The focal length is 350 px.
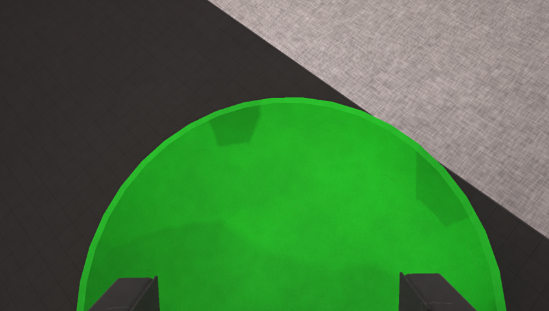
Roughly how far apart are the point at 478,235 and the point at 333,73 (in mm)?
1126

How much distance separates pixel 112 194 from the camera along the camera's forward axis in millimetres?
197

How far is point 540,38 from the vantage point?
115.5cm

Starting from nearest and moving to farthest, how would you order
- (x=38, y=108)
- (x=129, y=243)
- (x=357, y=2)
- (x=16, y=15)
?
(x=129, y=243) → (x=38, y=108) → (x=16, y=15) → (x=357, y=2)

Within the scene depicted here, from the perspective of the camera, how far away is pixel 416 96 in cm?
112.7

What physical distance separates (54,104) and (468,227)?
0.247 metres

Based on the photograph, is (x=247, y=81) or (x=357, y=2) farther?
(x=357, y=2)

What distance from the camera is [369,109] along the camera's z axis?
113.1 centimetres

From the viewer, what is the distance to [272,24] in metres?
1.327

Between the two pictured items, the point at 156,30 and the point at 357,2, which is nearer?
the point at 156,30

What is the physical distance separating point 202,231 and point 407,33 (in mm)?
1263

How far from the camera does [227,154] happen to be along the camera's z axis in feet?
0.578

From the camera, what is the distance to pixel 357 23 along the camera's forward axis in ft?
4.192

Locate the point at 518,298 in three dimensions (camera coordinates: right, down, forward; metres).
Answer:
(0.107, 0.063, 0.152)

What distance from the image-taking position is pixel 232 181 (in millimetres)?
179

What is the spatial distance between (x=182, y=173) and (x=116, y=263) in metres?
0.049

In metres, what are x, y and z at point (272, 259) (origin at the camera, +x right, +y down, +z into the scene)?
(-0.001, 0.050, 0.168)
